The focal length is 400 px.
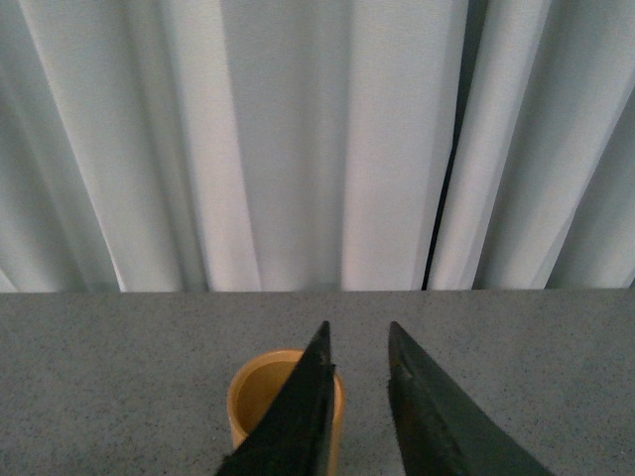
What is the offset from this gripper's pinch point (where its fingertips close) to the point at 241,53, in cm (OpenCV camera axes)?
(-8.2, -20.6, 27.9)

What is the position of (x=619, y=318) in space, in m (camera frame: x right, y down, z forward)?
(0.413, 0.104, 0.536)

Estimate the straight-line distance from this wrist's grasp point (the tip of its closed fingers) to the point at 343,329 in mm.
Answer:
421

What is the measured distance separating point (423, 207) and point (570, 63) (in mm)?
221

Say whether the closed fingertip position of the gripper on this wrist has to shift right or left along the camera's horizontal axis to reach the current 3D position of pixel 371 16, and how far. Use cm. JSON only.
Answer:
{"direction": "right", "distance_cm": 4.3}

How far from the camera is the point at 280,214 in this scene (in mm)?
504

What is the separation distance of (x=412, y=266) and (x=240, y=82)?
1.074 feet

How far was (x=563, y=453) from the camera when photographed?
37.4 centimetres

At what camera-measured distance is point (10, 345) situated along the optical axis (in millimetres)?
482

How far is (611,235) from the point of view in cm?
56.4

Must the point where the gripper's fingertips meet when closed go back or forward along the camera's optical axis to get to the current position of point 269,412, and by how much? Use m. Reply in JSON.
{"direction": "back", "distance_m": 0.032}

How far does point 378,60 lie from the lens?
395 millimetres

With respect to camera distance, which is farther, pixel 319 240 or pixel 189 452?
pixel 319 240

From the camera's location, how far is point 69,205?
21.77 inches

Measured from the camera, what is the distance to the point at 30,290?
1.857ft

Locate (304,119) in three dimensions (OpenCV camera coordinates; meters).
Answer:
(-0.016, -0.142, 0.452)

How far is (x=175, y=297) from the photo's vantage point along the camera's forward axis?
558 mm

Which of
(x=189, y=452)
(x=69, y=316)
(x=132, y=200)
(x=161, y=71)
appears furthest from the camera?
(x=69, y=316)

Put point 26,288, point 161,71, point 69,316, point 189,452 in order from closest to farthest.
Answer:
point 189,452, point 161,71, point 69,316, point 26,288

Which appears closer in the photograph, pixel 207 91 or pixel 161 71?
pixel 207 91

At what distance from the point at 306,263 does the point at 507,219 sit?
29.4 centimetres

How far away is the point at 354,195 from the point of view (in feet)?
1.613

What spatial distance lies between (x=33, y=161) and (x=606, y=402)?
73.8 centimetres

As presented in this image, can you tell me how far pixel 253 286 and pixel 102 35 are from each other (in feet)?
1.130

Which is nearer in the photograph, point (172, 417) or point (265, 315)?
point (172, 417)

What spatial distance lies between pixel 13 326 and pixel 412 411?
0.604 meters

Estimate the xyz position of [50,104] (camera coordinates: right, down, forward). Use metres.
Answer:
(-0.317, -0.164, 0.463)
